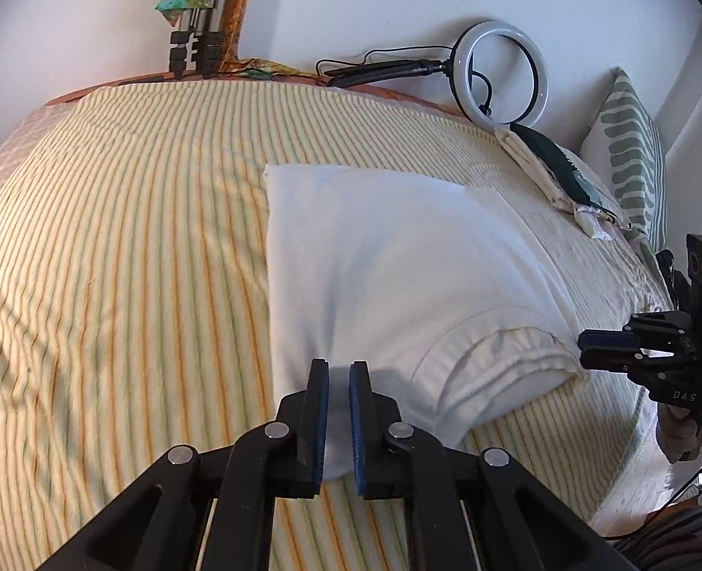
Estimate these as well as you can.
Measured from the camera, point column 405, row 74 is 422 millimeters away.
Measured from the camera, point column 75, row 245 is 133 millimeters away.
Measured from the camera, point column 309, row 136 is 270 millimeters away.
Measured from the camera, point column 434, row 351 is 148 millimeters away.
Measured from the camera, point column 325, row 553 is 90 millimeters away.
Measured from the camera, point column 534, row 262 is 232 millimeters away.
